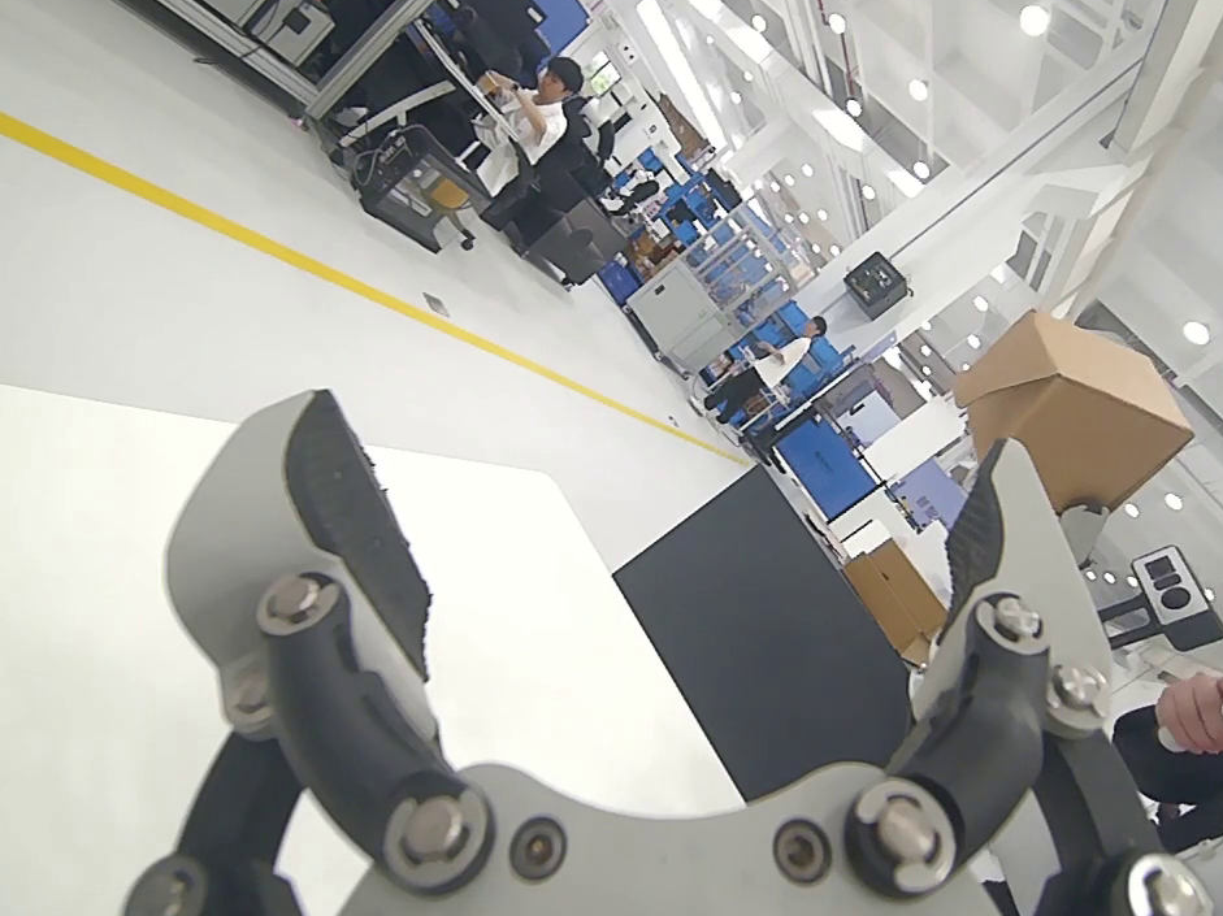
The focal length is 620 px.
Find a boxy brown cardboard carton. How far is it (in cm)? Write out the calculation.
Position in the image: (1087, 404)
Edges: (1001, 337), (1139, 486)
Size in pixels = sqrt((1139 - 1001)^2 + (486 - 337)^2) = 203 px
True size: about 11.3 cm
Distance from the camera = focal length * true size / size in pixels = 620 * 11.3 / 203 = 34.5 cm
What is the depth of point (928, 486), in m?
6.434
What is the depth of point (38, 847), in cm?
26.7
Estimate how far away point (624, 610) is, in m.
0.912
